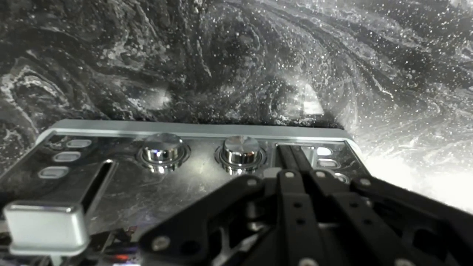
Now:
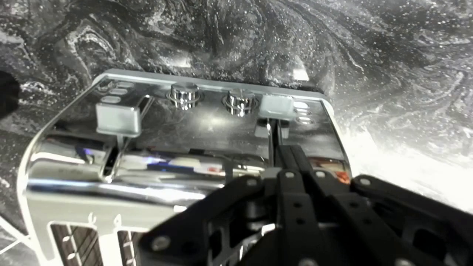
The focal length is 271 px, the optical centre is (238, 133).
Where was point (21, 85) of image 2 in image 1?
out of view
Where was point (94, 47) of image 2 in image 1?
[38, 93]
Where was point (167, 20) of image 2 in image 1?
[134, 52]
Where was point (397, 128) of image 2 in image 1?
[436, 163]
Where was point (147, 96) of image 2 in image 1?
[108, 161]
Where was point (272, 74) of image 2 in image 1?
[277, 110]
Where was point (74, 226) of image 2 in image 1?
out of view
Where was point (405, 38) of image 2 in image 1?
[445, 54]
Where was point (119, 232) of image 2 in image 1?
out of view
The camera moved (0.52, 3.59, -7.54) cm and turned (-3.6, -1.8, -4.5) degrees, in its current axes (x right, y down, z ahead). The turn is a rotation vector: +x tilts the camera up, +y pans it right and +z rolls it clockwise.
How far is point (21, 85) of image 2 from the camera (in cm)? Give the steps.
Same point in image 1: out of view, so can't triangulate
Estimated depth ~ 32.9 cm
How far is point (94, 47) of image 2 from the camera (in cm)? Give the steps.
Same point in image 1: (38, 93)
Lens distortion: small
With the camera's turn undone = (38, 93) rotated by (3.6, 1.8, 4.5) degrees = (53, 61)
Disparity in x = 53 - 94 = -41 px
Pixels from centre = 53 - 238 = -185 px
Depth = (focal length * move right - pixels from centre * move ahead) / disparity = (271 * 0.52 - (-185) * (-7.54)) / (-41) = (140.92 - 1394.9) / (-41) = -1253.98 / (-41) = 30.6 cm
